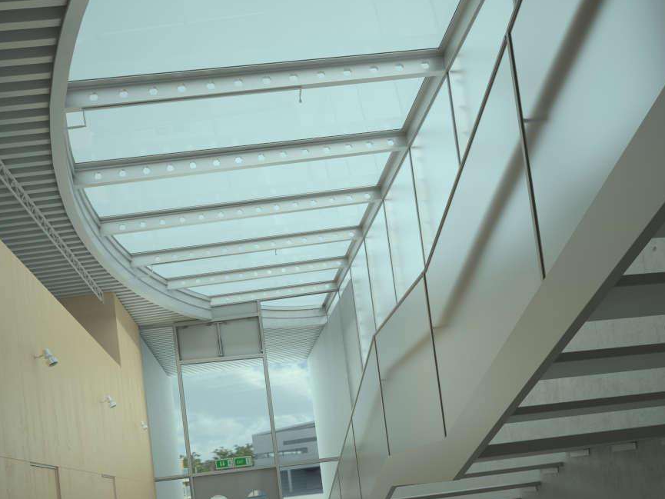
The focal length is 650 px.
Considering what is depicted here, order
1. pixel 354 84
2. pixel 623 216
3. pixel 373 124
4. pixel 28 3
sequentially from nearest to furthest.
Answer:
1. pixel 623 216
2. pixel 28 3
3. pixel 354 84
4. pixel 373 124

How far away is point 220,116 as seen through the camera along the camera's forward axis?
8.62m

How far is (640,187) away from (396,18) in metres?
6.03

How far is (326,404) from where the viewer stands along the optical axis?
597 inches

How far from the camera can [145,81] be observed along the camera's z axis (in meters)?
7.67

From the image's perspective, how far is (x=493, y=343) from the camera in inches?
117

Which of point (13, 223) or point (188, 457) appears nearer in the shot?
point (13, 223)

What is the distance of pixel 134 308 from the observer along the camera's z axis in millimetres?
13831

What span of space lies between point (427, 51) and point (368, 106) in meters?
1.12

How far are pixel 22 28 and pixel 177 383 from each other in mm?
10174

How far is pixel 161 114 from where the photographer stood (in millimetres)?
8346

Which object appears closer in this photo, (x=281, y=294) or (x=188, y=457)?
(x=188, y=457)

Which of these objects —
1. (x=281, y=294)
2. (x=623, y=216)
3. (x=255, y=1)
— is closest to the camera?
(x=623, y=216)

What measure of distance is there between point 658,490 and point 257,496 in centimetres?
1157

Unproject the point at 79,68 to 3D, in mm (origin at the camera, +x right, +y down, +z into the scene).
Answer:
(-2485, -1686, 7301)

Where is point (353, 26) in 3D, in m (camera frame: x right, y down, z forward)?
(0.22, -2.14, 7.58)

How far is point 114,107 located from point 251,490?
951cm

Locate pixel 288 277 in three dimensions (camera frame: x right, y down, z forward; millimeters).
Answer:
(-999, 654, 15399)

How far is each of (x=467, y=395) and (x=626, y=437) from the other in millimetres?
1079

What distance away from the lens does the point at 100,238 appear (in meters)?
10.5

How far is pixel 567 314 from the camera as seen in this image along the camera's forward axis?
90.5 inches

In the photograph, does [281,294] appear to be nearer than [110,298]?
No

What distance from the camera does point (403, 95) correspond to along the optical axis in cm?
902
